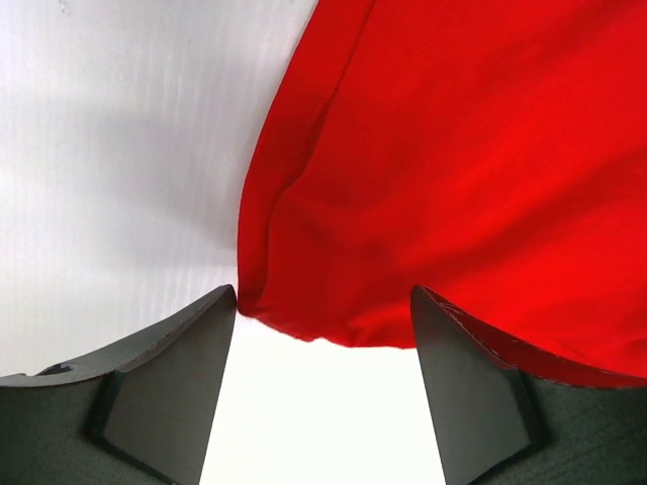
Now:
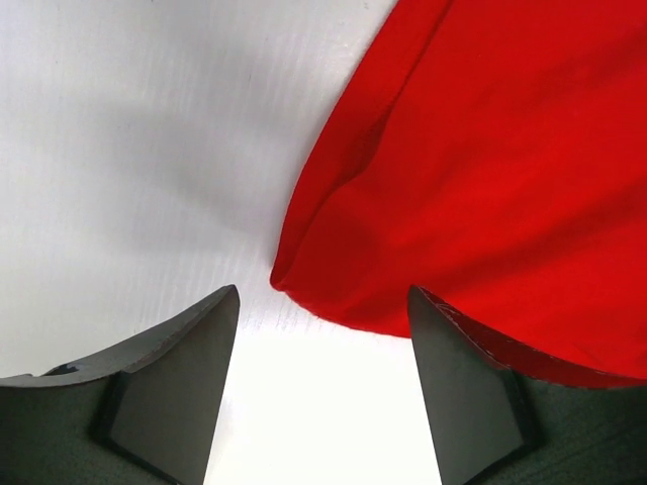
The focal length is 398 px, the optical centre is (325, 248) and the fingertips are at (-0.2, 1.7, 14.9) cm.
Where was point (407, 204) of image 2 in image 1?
[359, 205]
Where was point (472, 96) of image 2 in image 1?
[414, 86]
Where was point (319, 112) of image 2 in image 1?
[255, 116]
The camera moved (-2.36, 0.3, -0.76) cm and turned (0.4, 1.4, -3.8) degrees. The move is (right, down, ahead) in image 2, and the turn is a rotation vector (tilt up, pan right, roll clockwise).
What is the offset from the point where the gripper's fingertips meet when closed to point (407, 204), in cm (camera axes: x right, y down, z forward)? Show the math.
In image 1: (359, 205)
Lens distortion: small
With the camera's turn undone = (359, 205) rotated by (-0.4, -1.4, 3.8) degrees = (352, 210)
Disparity in x = 352 - 407 = -55 px
Pixels from centre = 352 - 325 = 27 px
Depth = (focal length × move right - pixels from centre × move ahead) / disparity = (398 × (-2.36) - 27 × (-0.76)) / (-55) = (-939.28 - (-20.52)) / (-55) = -918.76 / (-55) = 16.7 cm
Right of the camera = (x - centre x) × depth / focal length = (407 - 325) × 16.7 / 398 = 3.4 cm
Down from the camera = (y - centre y) × depth / focal length = (204 - 248) × 16.7 / 398 = -1.8 cm
Offset = (right, down, depth) - fingertips = (3.4, -1.8, 16.7) - (-0.2, 1.7, 14.9) = (3.6, -3.5, 1.8) cm
Is that point where the fingertips would close? no
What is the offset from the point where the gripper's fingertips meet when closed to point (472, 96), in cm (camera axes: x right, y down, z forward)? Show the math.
In image 1: (414, 86)
Lens distortion: small
With the camera's turn undone = (414, 86) rotated by (-0.4, -1.4, 3.8) degrees = (414, 96)
Disparity in x = 414 - 472 = -58 px
Pixels from centre = 414 - 325 = 89 px
Depth = (focal length × move right - pixels from centre × move ahead) / disparity = (398 × (-2.36) - 89 × (-0.76)) / (-58) = (-939.28 - (-67.64)) / (-58) = -871.64 / (-58) = 15.0 cm
Right of the camera = (x - centre x) × depth / focal length = (472 - 325) × 15.0 / 398 = 5.5 cm
Down from the camera = (y - centre y) × depth / focal length = (96 - 248) × 15.0 / 398 = -5.7 cm
Offset = (right, down, depth) - fingertips = (5.5, -5.7, 15.0) - (-0.2, 1.7, 14.9) = (5.7, -7.4, 0.1) cm
Is that point where the fingertips would close? no
